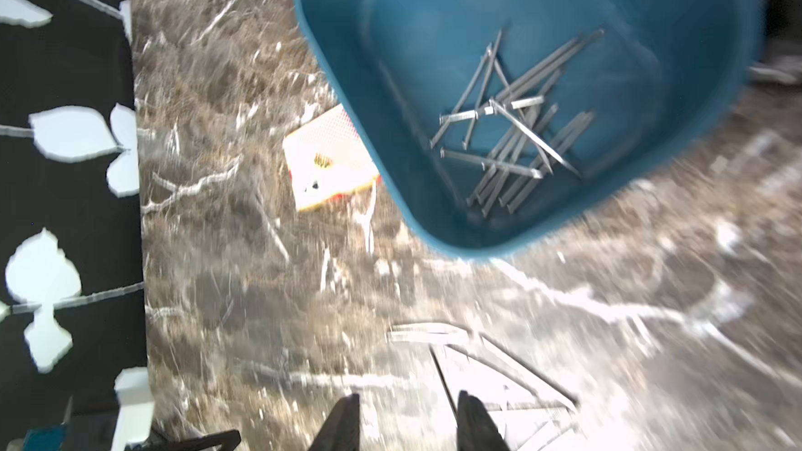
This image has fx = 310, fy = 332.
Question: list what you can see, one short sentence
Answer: A blue container, thin silvery sticks, a small white packet with red and yellow edges, black fabric with white leaf shapes, and dark gripper tips on a marbled surface.

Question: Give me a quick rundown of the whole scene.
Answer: A blue container with a loose pile of thin silvery sticks sits on a brown and grey marbled surface, with a small pale packet beside it. A few more thin pieces lie on the surface near the dark gripper tips at the bottom, where there's strong glare. Black fabric with white leaf shapes runs down the left side.

Question: How far does the red-and-white card box at 326,160 lie from the point of view of this shot in mm?
Answer: approx. 276 mm

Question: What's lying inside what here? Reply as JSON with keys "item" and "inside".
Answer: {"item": "pile of thin silvery sticks", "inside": "blue container"}

Question: Which way is the red-and-white card box at 326,160 from the gripper, left or right?
Answer: left

